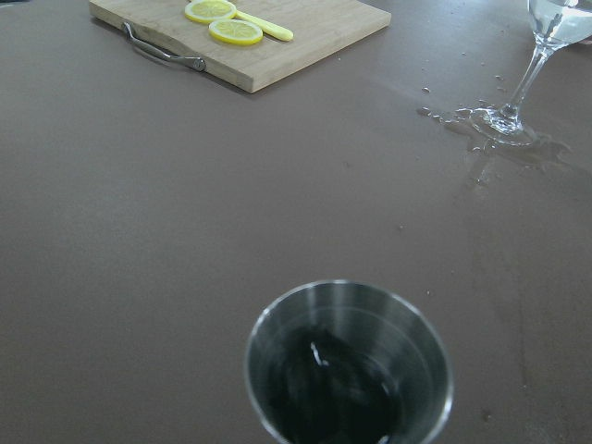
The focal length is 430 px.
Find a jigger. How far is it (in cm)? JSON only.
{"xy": [361, 323], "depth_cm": 19.3}
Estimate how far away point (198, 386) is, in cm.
20.8
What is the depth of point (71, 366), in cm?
20.5
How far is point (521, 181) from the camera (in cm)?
38.5
